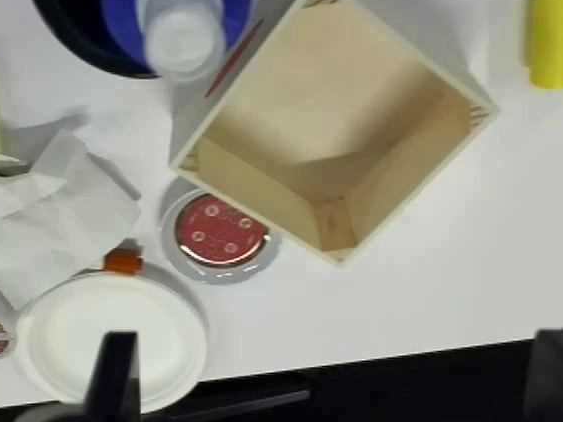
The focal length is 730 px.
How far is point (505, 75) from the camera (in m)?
0.458
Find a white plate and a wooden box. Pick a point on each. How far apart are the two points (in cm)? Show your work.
White plate: pixel (99, 304), depth ≈ 56.5 cm
Wooden box: pixel (342, 105), depth ≈ 46.7 cm
Difference across the image ≈ 21.5 cm
Depth difference = 56.5 - 46.7 = 9.8 cm
Total distance = √(difference across the image² + depth difference²) = √(21.5² + 9.8²) = 23.6 cm
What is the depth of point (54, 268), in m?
0.518
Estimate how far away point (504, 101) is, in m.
0.468
